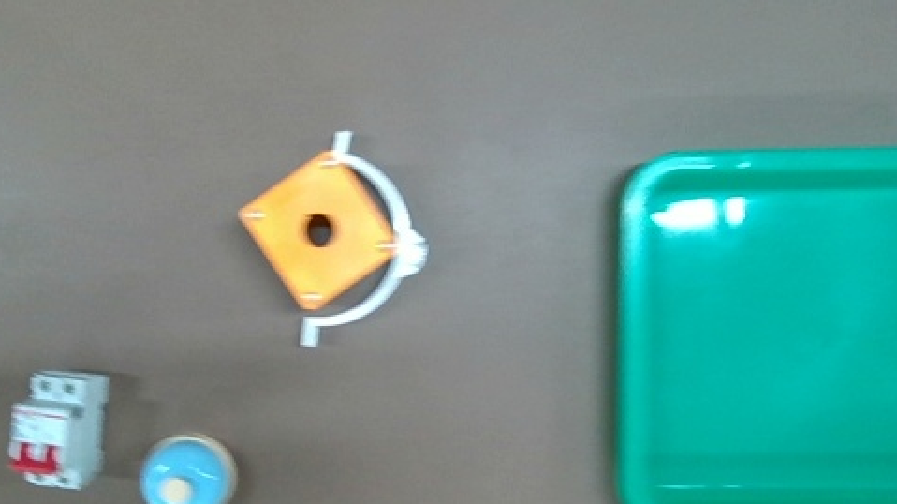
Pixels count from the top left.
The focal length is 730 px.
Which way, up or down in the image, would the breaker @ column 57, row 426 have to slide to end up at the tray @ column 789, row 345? Up.
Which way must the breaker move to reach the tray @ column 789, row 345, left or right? Right.
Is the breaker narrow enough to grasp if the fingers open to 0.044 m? No.
